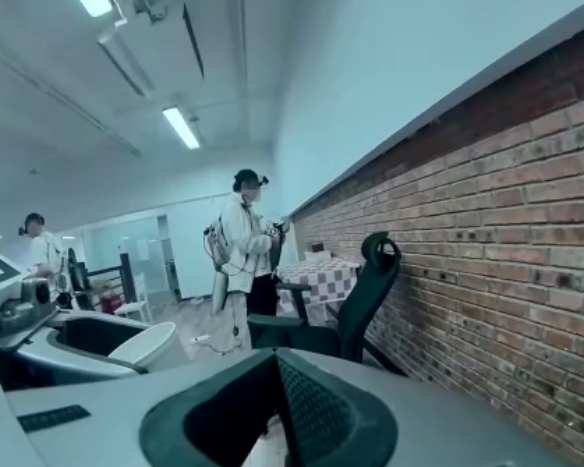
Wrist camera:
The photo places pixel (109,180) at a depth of 375.0 cm.
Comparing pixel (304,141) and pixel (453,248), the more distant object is pixel (304,141).
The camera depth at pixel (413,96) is 66.3 cm.
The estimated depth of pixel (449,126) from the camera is 67.2 cm.
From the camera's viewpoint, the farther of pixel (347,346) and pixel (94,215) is pixel (94,215).
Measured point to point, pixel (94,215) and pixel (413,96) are 583.5 cm apart.
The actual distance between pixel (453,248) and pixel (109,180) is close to 579.2 cm.
